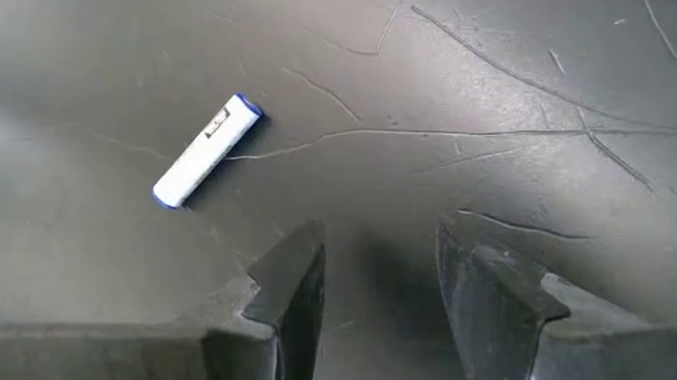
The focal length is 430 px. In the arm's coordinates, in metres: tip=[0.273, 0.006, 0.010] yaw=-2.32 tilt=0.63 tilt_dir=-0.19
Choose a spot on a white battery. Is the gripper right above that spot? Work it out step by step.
White battery: at (239, 115)
Going straight down, the gripper lands at: (391, 238)
Gap right in the picture ≈ -0.043 m
Gap up in the picture ≈ 0.036 m
Picture right, in the arm's axes = (cos(yaw), sin(yaw)) = (cos(-2.32), sin(-2.32)) = (-0.681, -0.732)
Picture up, in the arm's axes = (-sin(yaw), cos(yaw)) = (0.732, -0.681)
Move = gap right × picture right + gap up × picture up = -0.043 × (-0.681, -0.732) + 0.036 × (0.732, -0.681) = (0.056, 0.007) m
New position = tip + move = (0.273, 0.006) + (0.056, 0.007) = (0.329, 0.013) m
Length of the move = √(0.056² + 0.007²) = 0.056 m
Lined up (within 0.02 m)? 0.056 ≥ 0.02, so no
